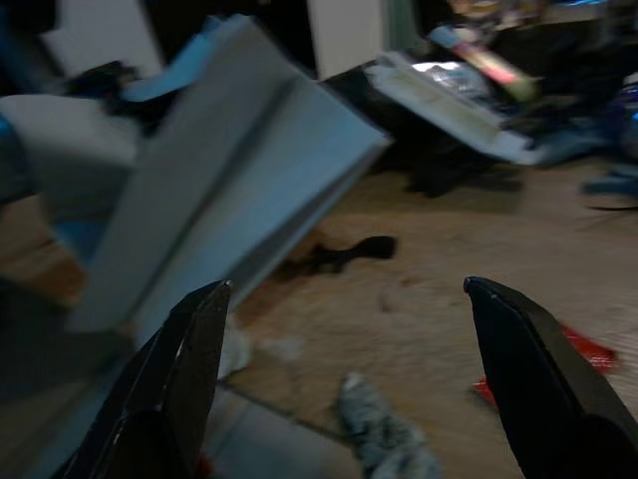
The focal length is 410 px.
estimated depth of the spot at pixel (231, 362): 25.1 centimetres
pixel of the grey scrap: (374, 428)
